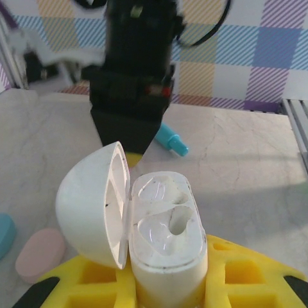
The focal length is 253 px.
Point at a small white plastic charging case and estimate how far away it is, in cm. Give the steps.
Pixel: (168, 241)
Edges: (71, 169), (205, 271)
Apparent span = √((205 - 71)² + (271 - 169)²) = 168 px
Physical span ≈ 4.3 cm
Depth = focal length × physical span / apparent span = 253 × 4.3 / 168 = 6.5 cm
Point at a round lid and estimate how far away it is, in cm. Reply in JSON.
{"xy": [92, 205], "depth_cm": 5.6}
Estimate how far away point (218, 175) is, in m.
0.412
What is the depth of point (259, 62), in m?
0.593
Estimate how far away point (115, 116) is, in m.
0.205
